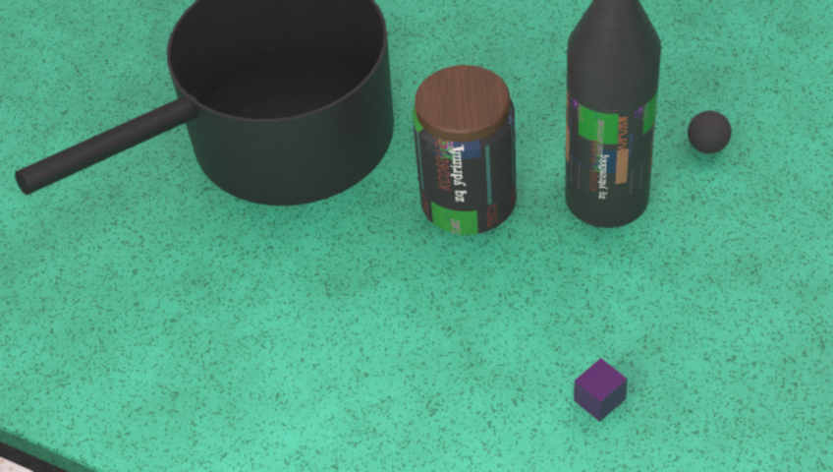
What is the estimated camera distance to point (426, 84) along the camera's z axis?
127.1 cm

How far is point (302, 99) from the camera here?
145.6 cm

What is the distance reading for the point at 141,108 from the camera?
146.9 cm

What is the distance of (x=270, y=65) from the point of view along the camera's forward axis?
4.886ft

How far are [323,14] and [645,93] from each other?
37.0 cm

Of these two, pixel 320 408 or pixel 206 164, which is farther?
pixel 206 164

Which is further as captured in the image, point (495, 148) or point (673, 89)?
point (673, 89)

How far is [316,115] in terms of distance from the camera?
129.1cm

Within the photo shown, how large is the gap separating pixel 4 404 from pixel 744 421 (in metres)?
0.611

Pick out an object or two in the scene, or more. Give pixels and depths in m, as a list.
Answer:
- pot (264,82): 1.475 m
- ball (709,132): 1.352 m

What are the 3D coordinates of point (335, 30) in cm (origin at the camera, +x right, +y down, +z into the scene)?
(-7.9, -19.9, 145.3)

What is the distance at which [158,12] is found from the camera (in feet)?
5.108

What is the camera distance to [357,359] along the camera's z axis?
126.2 centimetres

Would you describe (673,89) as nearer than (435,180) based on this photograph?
No

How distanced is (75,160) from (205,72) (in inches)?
9.16

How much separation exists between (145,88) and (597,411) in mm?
580

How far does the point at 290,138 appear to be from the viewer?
130.4cm

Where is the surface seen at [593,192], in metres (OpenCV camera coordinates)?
(0.154, -0.038, 1.301)
